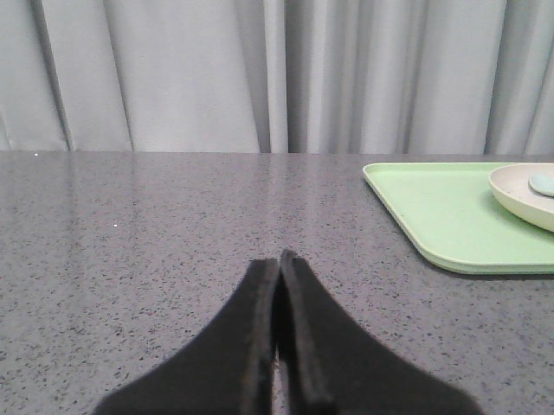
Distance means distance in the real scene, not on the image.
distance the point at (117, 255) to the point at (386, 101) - 444 mm
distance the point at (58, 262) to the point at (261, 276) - 282 mm
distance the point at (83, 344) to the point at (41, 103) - 493 mm
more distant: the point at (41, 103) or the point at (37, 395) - The point at (41, 103)
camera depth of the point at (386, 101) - 626 mm
